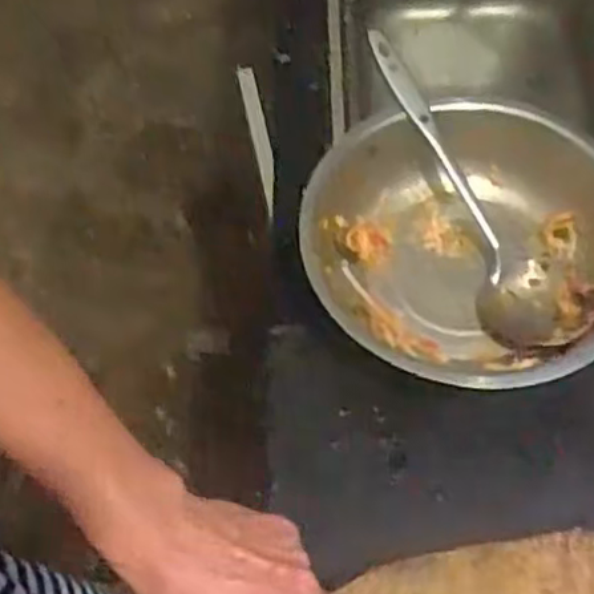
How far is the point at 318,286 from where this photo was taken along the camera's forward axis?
27.06 inches

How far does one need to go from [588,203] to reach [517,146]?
0.270 feet

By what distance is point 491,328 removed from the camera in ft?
2.376

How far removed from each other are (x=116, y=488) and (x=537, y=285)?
1.468 feet

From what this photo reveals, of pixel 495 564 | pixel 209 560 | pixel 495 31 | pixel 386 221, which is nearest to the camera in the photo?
pixel 209 560

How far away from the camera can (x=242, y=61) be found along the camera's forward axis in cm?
93.7

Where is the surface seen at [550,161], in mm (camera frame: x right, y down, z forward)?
(230, -123, 764)

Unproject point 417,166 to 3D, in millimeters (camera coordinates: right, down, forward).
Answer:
(110, -118, 763)

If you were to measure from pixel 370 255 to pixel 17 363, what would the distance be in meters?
0.399

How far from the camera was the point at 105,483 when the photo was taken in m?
0.429

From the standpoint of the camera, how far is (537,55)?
1.188m

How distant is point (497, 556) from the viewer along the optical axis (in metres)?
0.549

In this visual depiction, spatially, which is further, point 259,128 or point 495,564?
point 259,128

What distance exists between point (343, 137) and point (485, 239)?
0.157 m

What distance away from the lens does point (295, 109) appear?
90.4 centimetres

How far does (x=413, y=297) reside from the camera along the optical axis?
748mm

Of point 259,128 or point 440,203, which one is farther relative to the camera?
point 259,128

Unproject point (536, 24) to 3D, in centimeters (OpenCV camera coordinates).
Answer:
(33.4, -38.0, 117.6)

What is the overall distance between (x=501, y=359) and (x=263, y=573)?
1.105ft

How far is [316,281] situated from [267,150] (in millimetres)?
296

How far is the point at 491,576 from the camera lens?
54.2 cm

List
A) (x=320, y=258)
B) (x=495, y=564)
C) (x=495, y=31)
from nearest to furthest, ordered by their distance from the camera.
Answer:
1. (x=495, y=564)
2. (x=320, y=258)
3. (x=495, y=31)

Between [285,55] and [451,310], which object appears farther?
[285,55]
